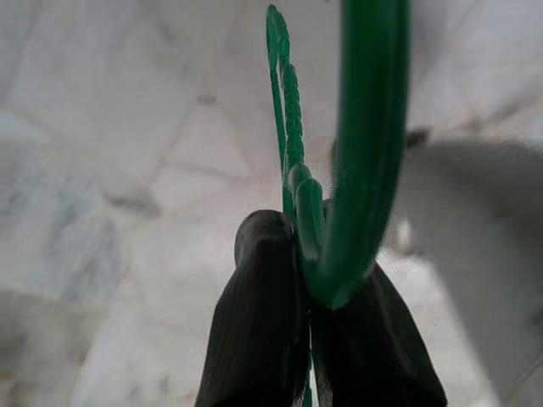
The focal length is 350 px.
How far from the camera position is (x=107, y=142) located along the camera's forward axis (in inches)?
25.48

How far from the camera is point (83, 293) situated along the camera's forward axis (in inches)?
30.03

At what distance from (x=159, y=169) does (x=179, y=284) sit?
241 mm

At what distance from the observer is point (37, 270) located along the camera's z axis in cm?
76.1

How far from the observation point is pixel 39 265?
0.757 m

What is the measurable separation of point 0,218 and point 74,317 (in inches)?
10.53

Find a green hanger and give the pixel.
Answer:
(364,145)

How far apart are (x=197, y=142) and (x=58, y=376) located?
68.1 centimetres

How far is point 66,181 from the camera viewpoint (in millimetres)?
675

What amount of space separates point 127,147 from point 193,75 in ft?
0.599

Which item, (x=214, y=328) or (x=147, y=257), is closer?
(x=214, y=328)

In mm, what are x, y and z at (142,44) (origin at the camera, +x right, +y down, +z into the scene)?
(-230, -277, 599)

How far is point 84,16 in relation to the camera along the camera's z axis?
0.601 m

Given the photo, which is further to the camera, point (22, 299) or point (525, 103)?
point (22, 299)

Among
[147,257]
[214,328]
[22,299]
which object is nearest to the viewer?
[214,328]

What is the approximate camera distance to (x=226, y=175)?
64.0 centimetres

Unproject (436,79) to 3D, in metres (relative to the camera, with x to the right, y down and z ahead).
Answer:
(0.264, -0.202, 0.559)

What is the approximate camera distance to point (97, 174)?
26.12 inches
